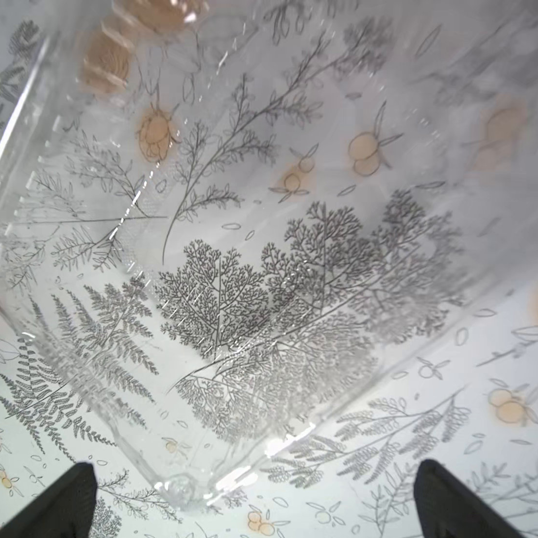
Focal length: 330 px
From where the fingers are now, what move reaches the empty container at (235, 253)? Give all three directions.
8 mm left / 34 mm up / 85 mm forward
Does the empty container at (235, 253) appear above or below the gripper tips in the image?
above
